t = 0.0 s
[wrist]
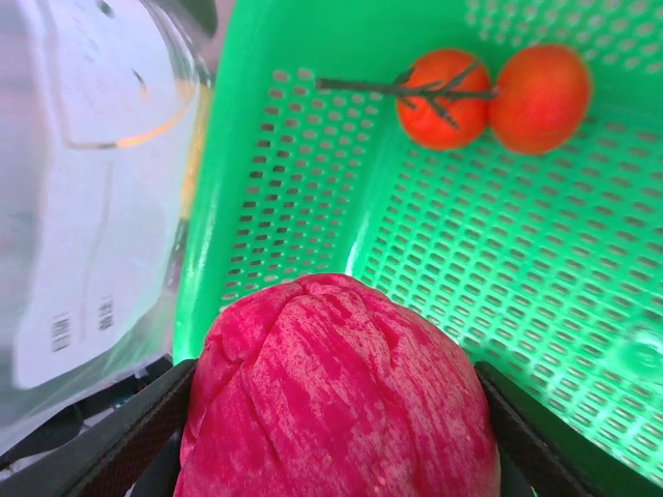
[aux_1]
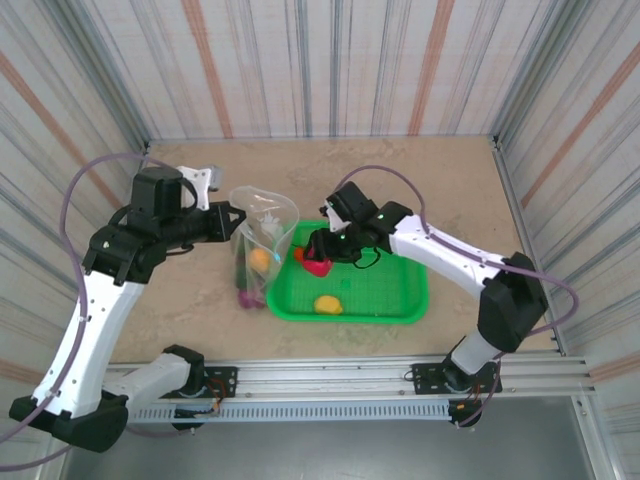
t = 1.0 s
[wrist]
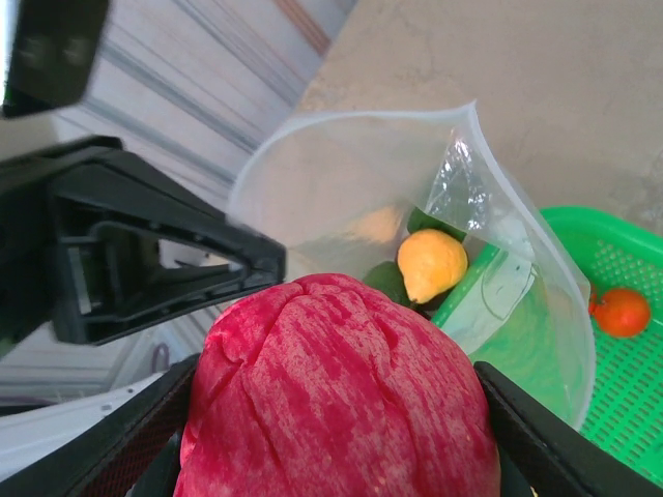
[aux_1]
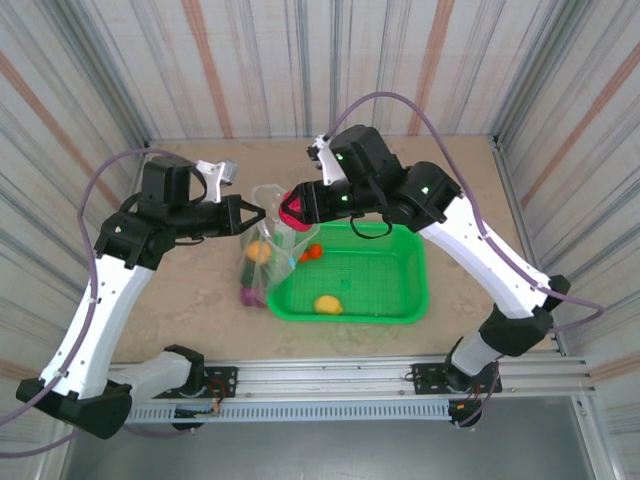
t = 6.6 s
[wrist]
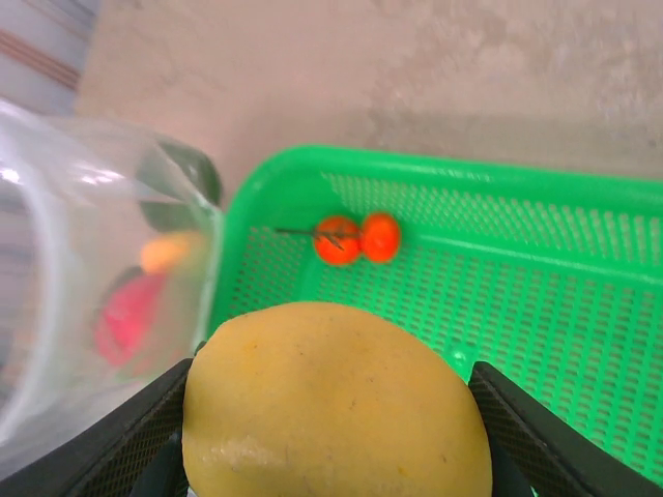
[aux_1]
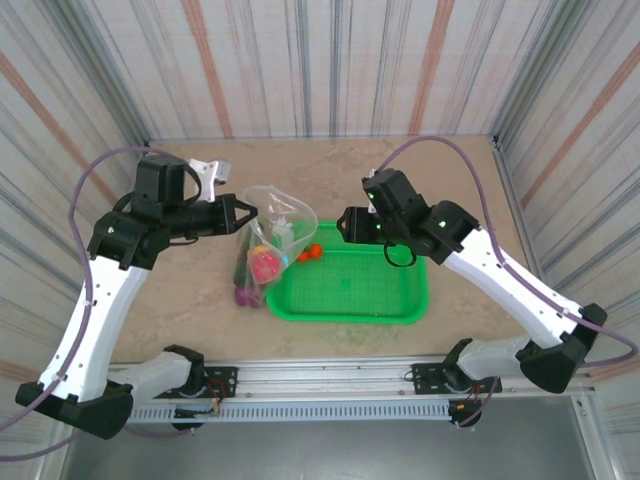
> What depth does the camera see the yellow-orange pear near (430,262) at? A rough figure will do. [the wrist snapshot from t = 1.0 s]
Around 14 inches.
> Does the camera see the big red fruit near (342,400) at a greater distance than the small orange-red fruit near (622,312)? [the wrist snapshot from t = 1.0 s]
no
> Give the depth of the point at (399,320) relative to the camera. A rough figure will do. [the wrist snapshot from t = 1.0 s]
Maybe 4 inches.
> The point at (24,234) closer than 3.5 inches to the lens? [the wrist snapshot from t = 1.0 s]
no
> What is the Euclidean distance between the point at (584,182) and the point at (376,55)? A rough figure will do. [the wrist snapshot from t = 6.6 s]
roughly 10 inches
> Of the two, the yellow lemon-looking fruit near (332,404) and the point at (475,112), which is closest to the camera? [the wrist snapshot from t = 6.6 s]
The yellow lemon-looking fruit near (332,404) is in front.
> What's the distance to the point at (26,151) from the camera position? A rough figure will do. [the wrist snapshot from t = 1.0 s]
Somewhere near 6 inches.
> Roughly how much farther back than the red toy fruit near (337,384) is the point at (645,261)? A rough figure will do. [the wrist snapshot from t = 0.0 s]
Approximately 4 inches.
